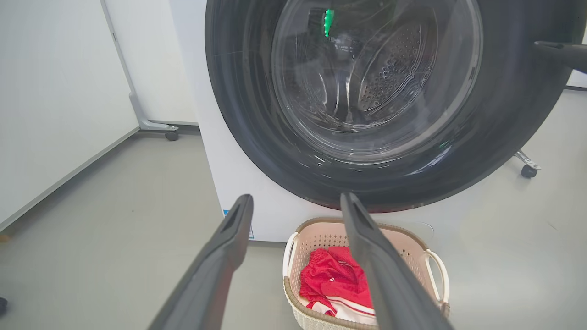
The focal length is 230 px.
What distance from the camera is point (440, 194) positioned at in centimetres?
35.3

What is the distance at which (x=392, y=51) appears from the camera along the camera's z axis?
343 millimetres

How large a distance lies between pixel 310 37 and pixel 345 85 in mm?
97

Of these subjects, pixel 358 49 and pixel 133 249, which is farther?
pixel 133 249

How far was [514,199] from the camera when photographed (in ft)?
2.436

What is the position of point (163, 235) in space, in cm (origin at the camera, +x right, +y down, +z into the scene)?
(-34.6, 19.9, 59.7)

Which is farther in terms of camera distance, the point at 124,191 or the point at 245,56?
the point at 124,191

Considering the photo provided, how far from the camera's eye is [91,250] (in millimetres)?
553

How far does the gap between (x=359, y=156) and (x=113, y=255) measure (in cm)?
62.8

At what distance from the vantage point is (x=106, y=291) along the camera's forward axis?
0.469 metres

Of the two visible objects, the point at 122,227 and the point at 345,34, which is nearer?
the point at 345,34

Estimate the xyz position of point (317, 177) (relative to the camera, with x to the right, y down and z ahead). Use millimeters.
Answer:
(41, 29, 394)

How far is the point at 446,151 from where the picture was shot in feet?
1.110

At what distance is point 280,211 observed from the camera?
496 millimetres

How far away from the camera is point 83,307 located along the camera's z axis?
439mm

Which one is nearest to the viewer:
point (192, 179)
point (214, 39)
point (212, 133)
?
point (214, 39)

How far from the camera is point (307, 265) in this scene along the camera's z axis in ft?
1.543

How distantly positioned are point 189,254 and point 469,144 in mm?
613

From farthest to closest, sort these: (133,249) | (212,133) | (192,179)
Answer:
(192,179) > (133,249) > (212,133)

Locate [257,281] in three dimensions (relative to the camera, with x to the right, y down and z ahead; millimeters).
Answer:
(-81, 266, 497)

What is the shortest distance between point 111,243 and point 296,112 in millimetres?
591

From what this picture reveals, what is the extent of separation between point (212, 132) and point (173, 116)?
848 mm

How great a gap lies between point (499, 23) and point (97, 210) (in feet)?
3.261
